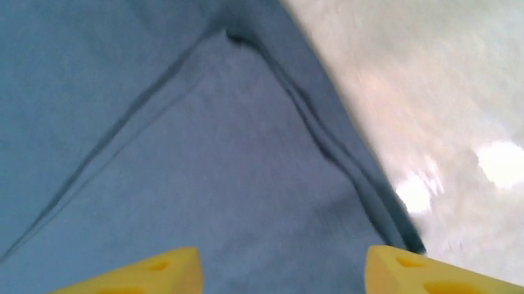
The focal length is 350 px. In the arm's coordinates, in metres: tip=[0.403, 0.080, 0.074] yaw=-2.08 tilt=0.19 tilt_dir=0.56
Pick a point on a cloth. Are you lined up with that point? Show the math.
Cloth: pixel (173, 115)
Going straight down, the gripper lands at: (304, 164)
Gap right in the picture ≈ -0.058 m
Gap up in the picture ≈ 0.019 m
Picture right, in the arm's axes = (cos(yaw), sin(yaw)) = (cos(-2.08), sin(-2.08)) = (-0.487, -0.873)
Picture up, in the arm's axes = (-sin(yaw), cos(yaw)) = (0.873, -0.487)
Move = gap right × picture right + gap up × picture up = -0.058 × (-0.487, -0.873) + 0.019 × (0.873, -0.487) = (0.045, 0.041) m
Target = tip + move = (0.403, 0.080) + (0.045, 0.041) = (0.448, 0.121) m
Length of the move = √(0.045² + 0.041²) = 0.061 m
Lined up (within 0.02 m)? 0.061 ≥ 0.02, so no
